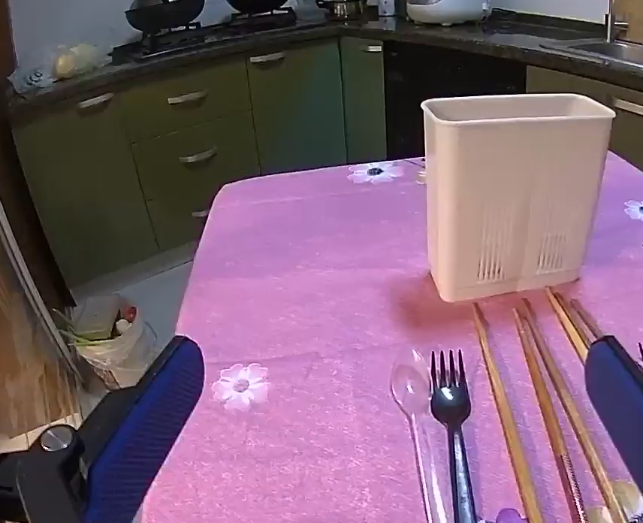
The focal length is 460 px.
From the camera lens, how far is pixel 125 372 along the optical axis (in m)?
1.205

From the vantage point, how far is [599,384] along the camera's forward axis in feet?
0.298

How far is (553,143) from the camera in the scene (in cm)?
28.8

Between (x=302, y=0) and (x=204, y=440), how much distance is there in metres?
2.214

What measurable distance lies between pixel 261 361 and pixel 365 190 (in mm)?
290

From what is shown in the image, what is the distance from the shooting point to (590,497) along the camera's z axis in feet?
0.685

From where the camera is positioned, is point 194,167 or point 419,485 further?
point 194,167

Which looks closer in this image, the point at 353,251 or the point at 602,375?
the point at 602,375

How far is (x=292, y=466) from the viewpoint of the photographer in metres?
0.266

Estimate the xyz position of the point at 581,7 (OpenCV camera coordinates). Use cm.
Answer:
(89.6, -88.8, 125.8)

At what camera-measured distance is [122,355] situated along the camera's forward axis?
1.186 meters

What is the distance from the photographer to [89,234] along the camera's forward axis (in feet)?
4.999

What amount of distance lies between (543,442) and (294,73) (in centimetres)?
163.6

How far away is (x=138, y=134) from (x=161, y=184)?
0.206m

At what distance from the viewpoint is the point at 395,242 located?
461mm

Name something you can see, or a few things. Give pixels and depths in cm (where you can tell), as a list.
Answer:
- pink flowered cloth (323, 262): 44.4 cm
- dark counter (473, 33)

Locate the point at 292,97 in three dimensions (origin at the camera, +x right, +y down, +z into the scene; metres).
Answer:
(-0.122, -0.619, 1.686)

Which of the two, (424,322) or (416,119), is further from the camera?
(416,119)
